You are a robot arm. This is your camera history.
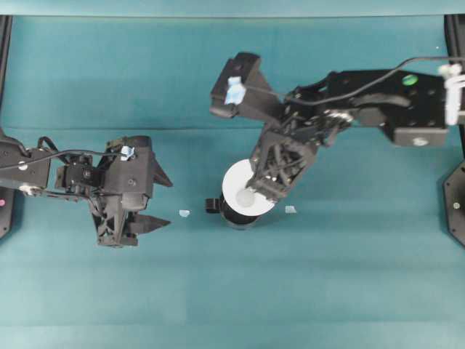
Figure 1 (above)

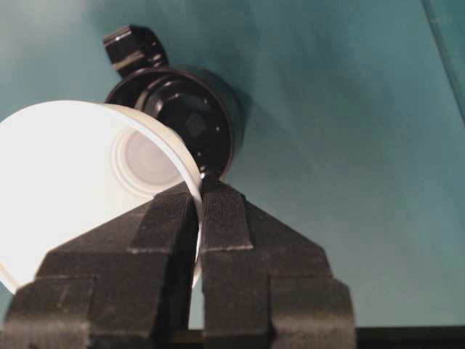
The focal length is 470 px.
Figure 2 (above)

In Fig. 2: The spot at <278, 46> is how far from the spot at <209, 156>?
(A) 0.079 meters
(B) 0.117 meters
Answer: (A) 0.079 meters
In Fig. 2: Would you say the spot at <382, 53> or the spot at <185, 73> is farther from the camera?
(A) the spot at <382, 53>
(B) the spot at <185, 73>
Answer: (A) the spot at <382, 53>
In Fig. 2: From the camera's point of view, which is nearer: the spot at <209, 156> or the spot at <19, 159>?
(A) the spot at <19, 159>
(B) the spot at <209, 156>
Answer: (A) the spot at <19, 159>
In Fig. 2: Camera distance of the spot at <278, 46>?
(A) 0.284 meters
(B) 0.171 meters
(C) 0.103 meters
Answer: (A) 0.284 meters
